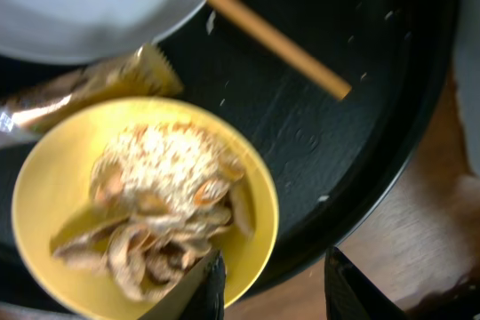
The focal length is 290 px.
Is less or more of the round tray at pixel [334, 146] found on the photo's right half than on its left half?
more
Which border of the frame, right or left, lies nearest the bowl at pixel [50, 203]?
left
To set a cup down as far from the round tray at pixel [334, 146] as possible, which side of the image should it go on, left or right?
left
